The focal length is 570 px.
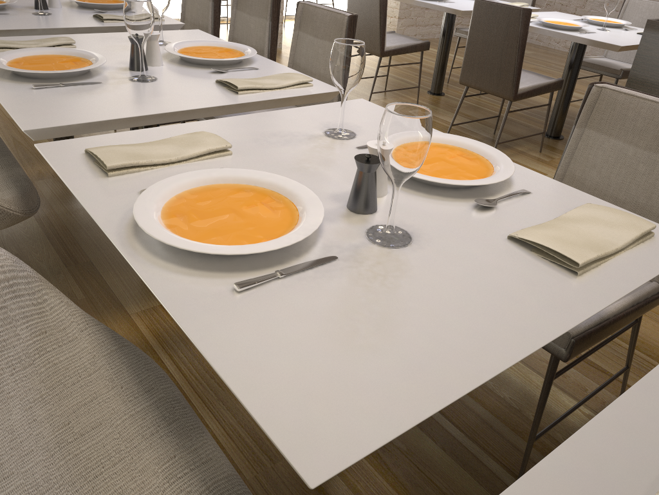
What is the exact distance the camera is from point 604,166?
62.1 inches

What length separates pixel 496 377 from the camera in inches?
71.7

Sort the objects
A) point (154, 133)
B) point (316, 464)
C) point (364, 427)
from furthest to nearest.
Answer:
point (154, 133), point (364, 427), point (316, 464)

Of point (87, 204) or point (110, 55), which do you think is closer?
point (87, 204)

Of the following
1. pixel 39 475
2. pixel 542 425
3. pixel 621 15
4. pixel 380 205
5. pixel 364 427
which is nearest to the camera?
pixel 364 427

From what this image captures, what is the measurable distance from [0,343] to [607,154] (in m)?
1.51

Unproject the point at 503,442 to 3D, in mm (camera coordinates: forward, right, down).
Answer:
(1590, 486, 610)

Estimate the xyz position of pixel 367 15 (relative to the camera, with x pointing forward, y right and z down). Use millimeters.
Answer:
(4010, 269, -1463)

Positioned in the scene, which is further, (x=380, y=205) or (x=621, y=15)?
(x=621, y=15)

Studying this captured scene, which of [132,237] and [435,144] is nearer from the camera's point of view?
[132,237]

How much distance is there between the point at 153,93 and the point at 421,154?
3.30ft

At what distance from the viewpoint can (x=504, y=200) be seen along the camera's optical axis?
3.86ft

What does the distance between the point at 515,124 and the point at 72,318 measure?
3.81 meters

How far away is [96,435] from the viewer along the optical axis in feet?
2.95

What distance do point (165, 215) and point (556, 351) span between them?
2.95ft

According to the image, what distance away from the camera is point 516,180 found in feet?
4.19

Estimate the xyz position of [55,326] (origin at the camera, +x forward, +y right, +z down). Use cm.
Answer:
(105, -51, 19)

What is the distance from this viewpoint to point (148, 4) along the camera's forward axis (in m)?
1.62

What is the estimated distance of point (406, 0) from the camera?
14.0ft

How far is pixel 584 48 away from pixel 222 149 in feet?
10.8

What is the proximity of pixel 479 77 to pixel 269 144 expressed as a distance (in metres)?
2.42

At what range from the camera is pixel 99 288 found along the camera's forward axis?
2050mm

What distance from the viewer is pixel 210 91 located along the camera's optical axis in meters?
1.68
